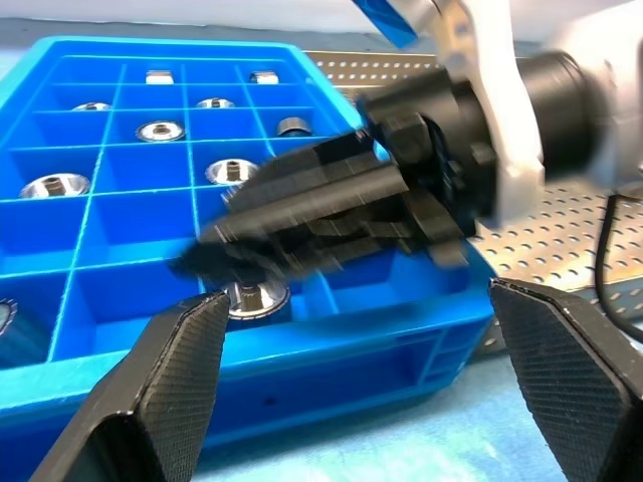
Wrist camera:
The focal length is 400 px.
Compute the norm of the vector from the spot at (342, 232) to the roller at (255, 296). Answer in centimeters.
Answer: 7.7
10cm — is the roller at (255, 296) closer than that to the camera?
Answer: no
Which of these two is further from the camera: the spot at (478, 153), the spot at (521, 445)?
Answer: spot at (521, 445)
Depth reading at the spot at (601, 331) in centimeters?
Answer: 7.0
